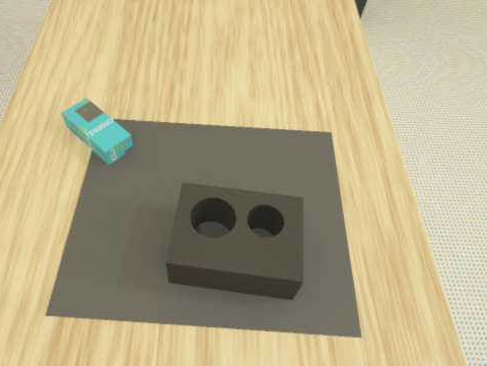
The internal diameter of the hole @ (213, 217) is 45 mm.
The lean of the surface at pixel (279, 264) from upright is 90 deg.
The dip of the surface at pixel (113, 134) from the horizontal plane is 0 deg.
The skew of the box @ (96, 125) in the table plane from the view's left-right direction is 42 deg.
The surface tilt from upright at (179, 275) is 0 deg.
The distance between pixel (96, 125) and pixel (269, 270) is 270 mm.
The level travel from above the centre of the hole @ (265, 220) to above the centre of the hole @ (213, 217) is 51 mm.
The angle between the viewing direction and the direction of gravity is 35 deg.
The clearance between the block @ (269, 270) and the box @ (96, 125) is 105 mm.
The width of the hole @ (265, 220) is 36 mm.
